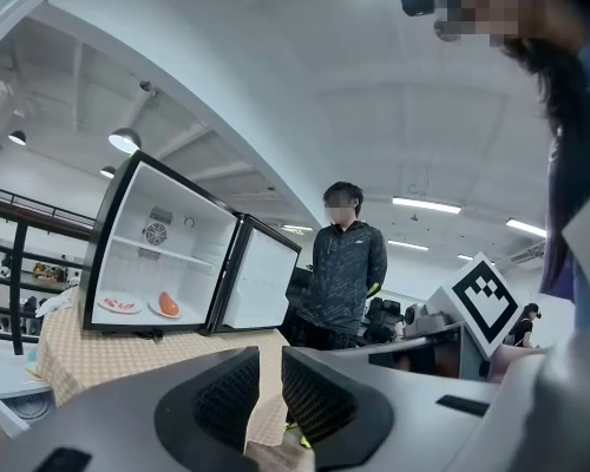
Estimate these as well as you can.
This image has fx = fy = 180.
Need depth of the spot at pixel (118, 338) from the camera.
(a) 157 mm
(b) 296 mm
(b)

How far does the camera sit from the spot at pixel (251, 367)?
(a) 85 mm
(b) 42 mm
(a)

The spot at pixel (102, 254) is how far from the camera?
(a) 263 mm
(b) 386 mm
(a)

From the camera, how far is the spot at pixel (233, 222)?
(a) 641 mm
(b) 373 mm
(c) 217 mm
(a)

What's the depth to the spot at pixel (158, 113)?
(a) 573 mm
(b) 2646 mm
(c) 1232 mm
(b)

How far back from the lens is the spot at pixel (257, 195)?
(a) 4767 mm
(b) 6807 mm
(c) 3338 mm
(a)

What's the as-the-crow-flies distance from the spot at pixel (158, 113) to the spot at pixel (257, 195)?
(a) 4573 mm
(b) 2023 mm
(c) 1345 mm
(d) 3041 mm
(d)

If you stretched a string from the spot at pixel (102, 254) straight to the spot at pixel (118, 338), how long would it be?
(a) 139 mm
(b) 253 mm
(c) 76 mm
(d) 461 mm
(b)

